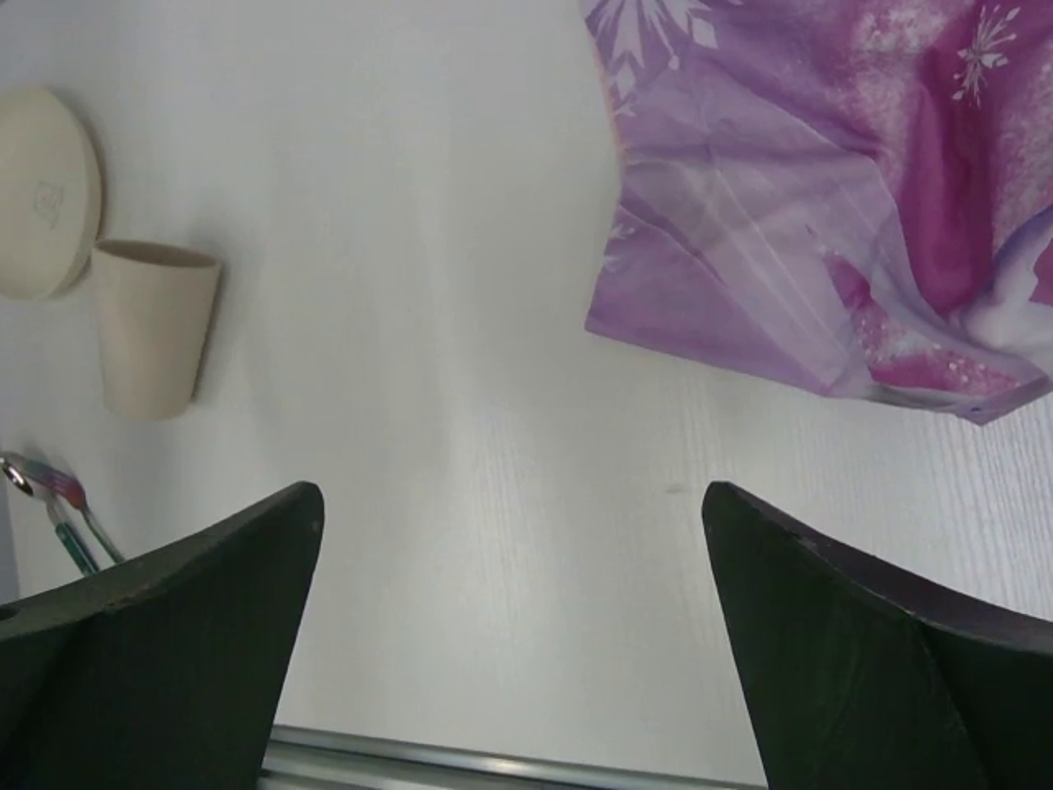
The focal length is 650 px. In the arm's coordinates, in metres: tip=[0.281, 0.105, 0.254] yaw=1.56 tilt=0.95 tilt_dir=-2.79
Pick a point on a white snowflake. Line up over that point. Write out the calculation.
White snowflake: pixel (981, 56)
Going straight down, the gripper lands at: (700, 433)
Offset right in the picture ≈ 0.127 m
Offset up in the picture ≈ 0.172 m
Picture right, in the arm's axes = (cos(yaw), sin(yaw)) = (cos(1.56), sin(1.56)) = (0.011, 1.000)
Picture up, in the arm's axes = (-sin(yaw), cos(yaw)) = (-1.000, 0.011)
Move = offset right × picture right + offset up × picture up = 0.127 × (0.011, 1.000) + 0.172 × (-1.000, 0.011) = (-0.171, 0.129) m
Goal = tip + move = (0.281, 0.105) + (-0.171, 0.129) = (0.110, 0.234) m
Length of the move = √((-0.171)² + 0.129²) = 0.214 m
Lined up before moving (within 0.02 m)? 0.214 ≥ 0.02, so no
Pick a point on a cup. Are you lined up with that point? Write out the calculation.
Cup: pixel (155, 288)
Going straight down, the gripper lands at: (700, 433)
Offset right in the picture ≈ -0.381 m
Offset up in the picture ≈ 0.098 m
Picture right, in the arm's axes = (cos(yaw), sin(yaw)) = (cos(1.56), sin(1.56)) = (0.011, 1.000)
Picture up, in the arm's axes = (-sin(yaw), cos(yaw)) = (-1.000, 0.011)
Move = offset right × picture right + offset up × picture up = -0.381 × (0.011, 1.000) + 0.098 × (-1.000, 0.011) = (-0.102, -0.380) m
Goal = tip + move = (0.281, 0.105) + (-0.102, -0.380) = (0.179, -0.275) m
Length of the move = √((-0.102)² + (-0.380)²) = 0.393 m
Lined up (within 0.02 m)? 0.393 ≥ 0.02, so no
